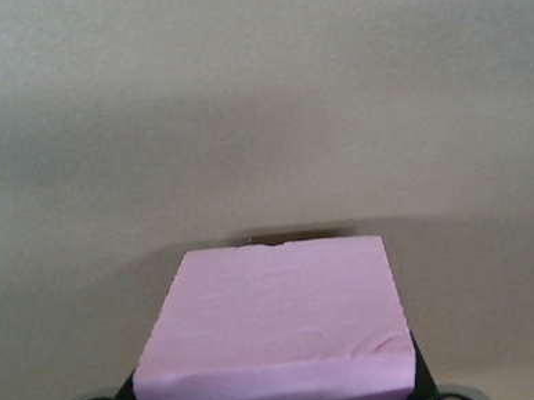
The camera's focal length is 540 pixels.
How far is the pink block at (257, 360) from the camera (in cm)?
11.6
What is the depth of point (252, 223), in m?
0.188
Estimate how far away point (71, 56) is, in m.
0.171
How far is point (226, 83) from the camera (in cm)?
17.6
